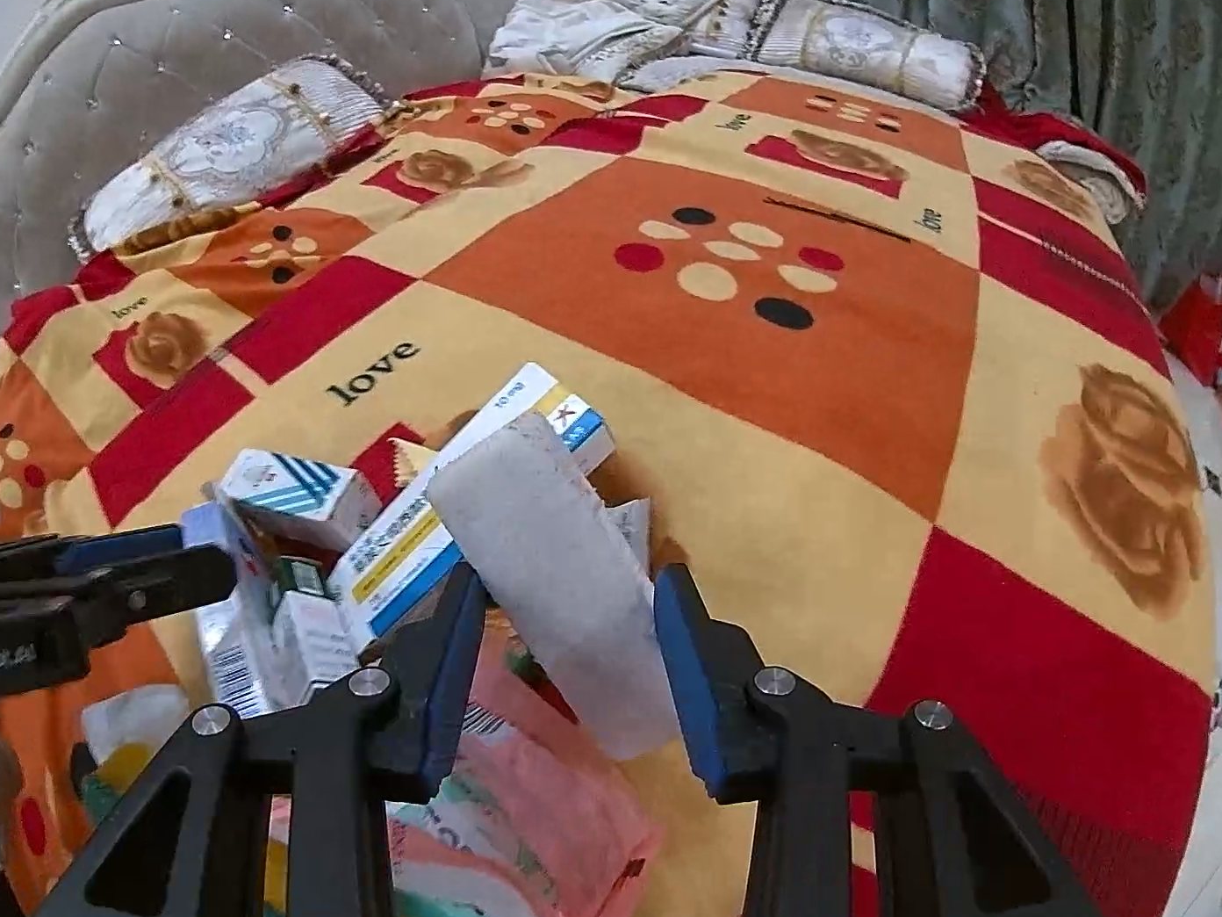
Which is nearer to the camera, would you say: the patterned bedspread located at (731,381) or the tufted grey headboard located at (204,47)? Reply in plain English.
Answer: Of the patterned bedspread located at (731,381) and the tufted grey headboard located at (204,47), nearest the camera position is the patterned bedspread.
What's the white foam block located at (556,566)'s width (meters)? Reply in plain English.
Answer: Measured across, the white foam block located at (556,566) comes to 0.030 m.
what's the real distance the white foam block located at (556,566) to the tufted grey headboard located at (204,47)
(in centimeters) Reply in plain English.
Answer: The segment joining the white foam block located at (556,566) and the tufted grey headboard located at (204,47) has a length of 123.6 cm.
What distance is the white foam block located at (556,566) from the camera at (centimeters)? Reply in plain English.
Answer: The white foam block located at (556,566) lies at roughly 10.6 cm from the camera.
